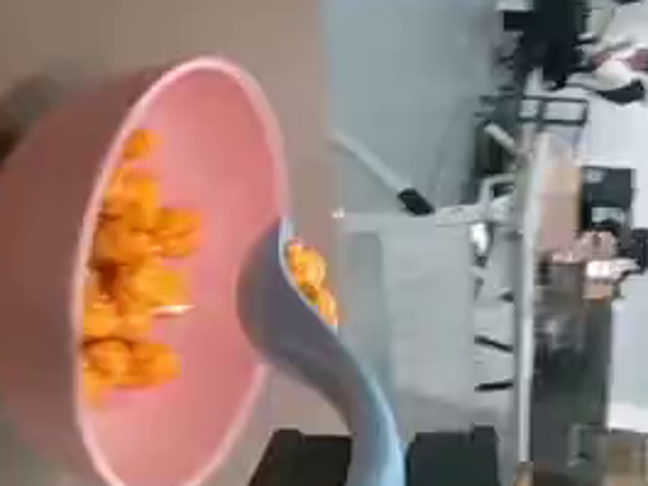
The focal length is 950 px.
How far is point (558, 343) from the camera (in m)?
2.768
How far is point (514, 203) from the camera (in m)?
2.491
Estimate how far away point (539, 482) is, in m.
2.957
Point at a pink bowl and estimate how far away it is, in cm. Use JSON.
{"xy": [150, 443], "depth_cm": 30.2}
